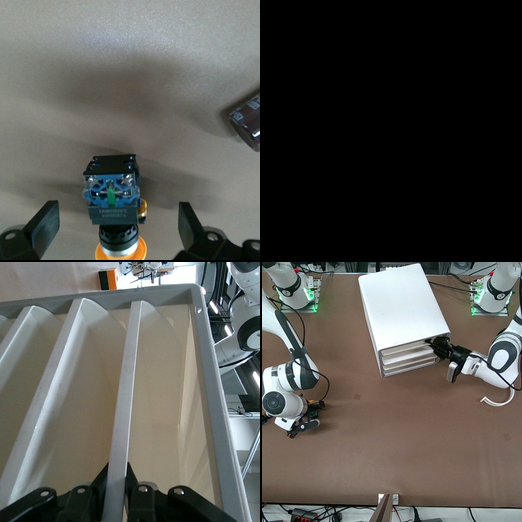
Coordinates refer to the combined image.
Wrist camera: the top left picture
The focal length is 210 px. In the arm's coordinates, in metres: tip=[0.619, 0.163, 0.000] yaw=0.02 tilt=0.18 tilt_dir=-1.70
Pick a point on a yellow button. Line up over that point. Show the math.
Yellow button: at (116, 217)
Where the gripper would land: (120, 207)
Gap right in the image: about -0.001 m
Gap up in the image: about 0.010 m, ignoring height (the point only appears below the landing spot because of the viewpoint)
Image right, in the arm's axes = (cos(yaw), sin(yaw)) = (cos(0.02), sin(0.02)) = (1.000, 0.020)
Image up, in the arm's axes = (-sin(yaw), cos(yaw)) = (-0.020, 1.000)
Move = gap right * image right + gap up * image up = -0.001 * (1.000, 0.020) + 0.010 * (-0.020, 1.000) = (-0.001, 0.010) m
Target = tip + move = (0.619, 0.163) + (-0.001, 0.010) = (0.618, 0.173) m
Distance to move = sqrt((-0.001)^2 + 0.010^2) = 0.010 m
Lined up before the move (within 0.02 m)? 0.010 < 0.02, so yes
